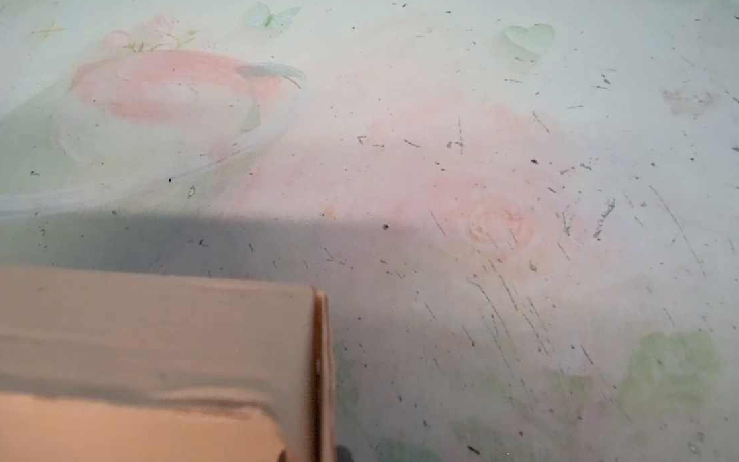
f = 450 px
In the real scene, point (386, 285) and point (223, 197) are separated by 4.3 inches, point to point.
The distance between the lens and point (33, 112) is 12.0 inches.
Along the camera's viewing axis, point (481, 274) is 9.5 inches out.
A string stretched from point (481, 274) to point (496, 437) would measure 2.8 inches.
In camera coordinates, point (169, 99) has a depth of 12.2 inches.
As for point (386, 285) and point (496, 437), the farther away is point (386, 285).
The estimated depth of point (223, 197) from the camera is 10.4 inches.
